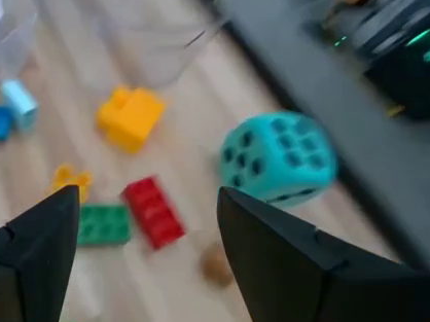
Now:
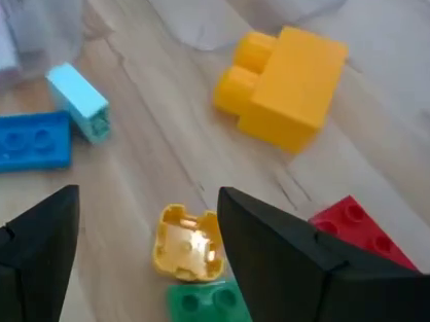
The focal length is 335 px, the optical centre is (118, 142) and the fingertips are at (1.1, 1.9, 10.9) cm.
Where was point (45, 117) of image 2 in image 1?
out of view
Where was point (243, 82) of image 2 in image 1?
[112, 112]
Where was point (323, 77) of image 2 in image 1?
[150, 117]
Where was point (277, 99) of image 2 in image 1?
[126, 123]
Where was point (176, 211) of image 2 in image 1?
[66, 171]
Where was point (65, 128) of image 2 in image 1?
[6, 117]
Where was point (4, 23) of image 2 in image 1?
out of view
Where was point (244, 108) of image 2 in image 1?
[110, 126]
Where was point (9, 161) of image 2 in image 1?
out of view
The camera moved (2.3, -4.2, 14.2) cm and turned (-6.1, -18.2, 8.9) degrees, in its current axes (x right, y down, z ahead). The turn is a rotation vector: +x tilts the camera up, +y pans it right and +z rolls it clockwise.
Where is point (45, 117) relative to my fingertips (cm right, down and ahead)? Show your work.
Same point in image 1: out of view, so can't triangulate
Estimated depth: about 20.1 cm
Right of the camera = (x - centre x) * depth / focal length = (45 - 118) * 20.1 / 335 = -4.4 cm
Down from the camera = (y - centre y) * depth / focal length = (117 - 142) * 20.1 / 335 = -1.5 cm
From the fingertips = (right, down, depth) - fingertips = (-4.4, -1.5, 20.1) - (1.1, 1.9, 10.9) = (-5.5, -3.4, 9.2) cm
Is that point where the fingertips would close? no
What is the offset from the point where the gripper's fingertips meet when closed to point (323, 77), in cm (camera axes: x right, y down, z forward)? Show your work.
Same point in image 1: (150, 117)
Lens distortion: small
Without the rotation = (150, 117) rotated by (6.1, 18.2, -8.9) degrees = (258, 63)
Disparity in x = 258 - 323 = -65 px
Pixels from centre = 258 - 118 = 140 px
Depth = (focal length * move right - pixels from centre * move ahead) / disparity = (335 * 2.3 - 140 * 14.2) / (-65) = (770.5 - 1988) / (-65) = -1217.5 / (-65) = 18.7 cm
Right of the camera = (x - centre x) * depth / focal length = (323 - 118) * 18.7 / 335 = 11.4 cm
Down from the camera = (y - centre y) * depth / focal length = (77 - 142) * 18.7 / 335 = -3.6 cm
From the fingertips = (right, down, depth) - fingertips = (11.4, -3.6, 18.7) - (1.1, 1.9, 10.9) = (10.3, -5.5, 7.8) cm
Is that point where the fingertips would close? no
